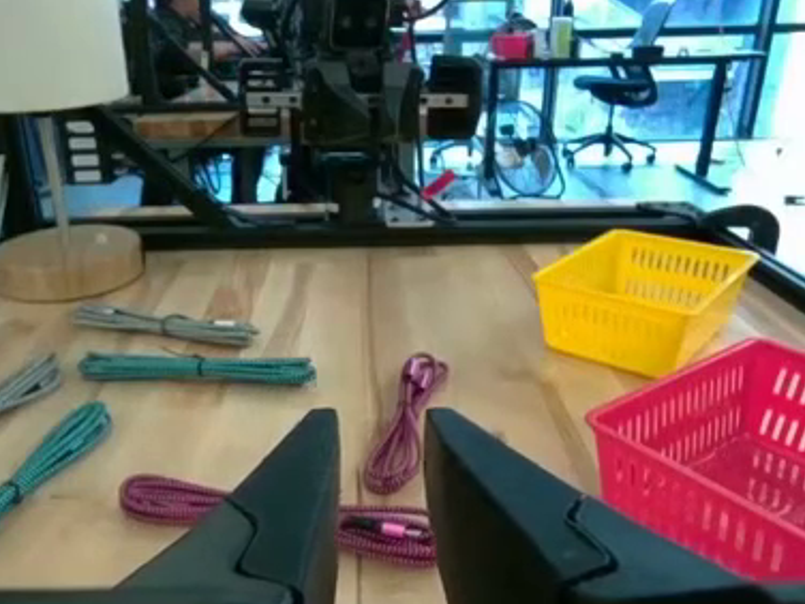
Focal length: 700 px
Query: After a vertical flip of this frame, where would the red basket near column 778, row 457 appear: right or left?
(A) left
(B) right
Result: B
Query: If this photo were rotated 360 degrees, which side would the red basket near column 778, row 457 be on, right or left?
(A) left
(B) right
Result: B
